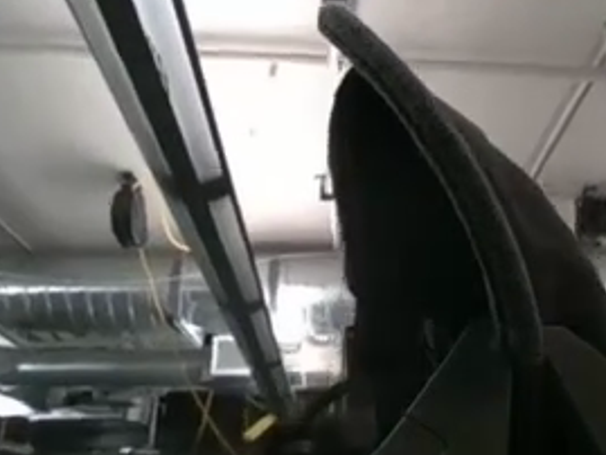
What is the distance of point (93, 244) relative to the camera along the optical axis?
4.248 metres

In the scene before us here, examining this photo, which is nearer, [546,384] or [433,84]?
[546,384]

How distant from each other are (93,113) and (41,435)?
3145mm

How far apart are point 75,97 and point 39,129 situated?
30.5 centimetres

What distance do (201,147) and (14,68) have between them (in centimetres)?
129.5

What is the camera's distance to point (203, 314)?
413.1 cm

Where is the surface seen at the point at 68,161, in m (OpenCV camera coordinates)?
(-1.018, -0.298, 3.500)

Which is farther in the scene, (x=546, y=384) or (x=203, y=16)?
(x=203, y=16)

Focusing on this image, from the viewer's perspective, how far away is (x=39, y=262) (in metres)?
4.221

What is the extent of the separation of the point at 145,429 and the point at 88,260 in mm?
1724

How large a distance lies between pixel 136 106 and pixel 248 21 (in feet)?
2.987

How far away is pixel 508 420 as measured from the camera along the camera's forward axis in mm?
73

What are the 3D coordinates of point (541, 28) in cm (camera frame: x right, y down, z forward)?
(83.2, -69.9, 244.1)

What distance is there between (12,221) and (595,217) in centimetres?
299.0

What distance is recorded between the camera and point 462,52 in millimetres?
2588

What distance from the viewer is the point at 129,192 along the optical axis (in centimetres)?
362.5

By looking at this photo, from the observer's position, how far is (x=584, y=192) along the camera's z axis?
3.512 metres

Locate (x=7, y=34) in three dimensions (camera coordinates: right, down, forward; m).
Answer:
(-1.007, -0.674, 2.766)

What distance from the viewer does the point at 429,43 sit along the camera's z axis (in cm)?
255.6

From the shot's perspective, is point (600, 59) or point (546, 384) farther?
point (600, 59)

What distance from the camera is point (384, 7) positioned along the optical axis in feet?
7.852
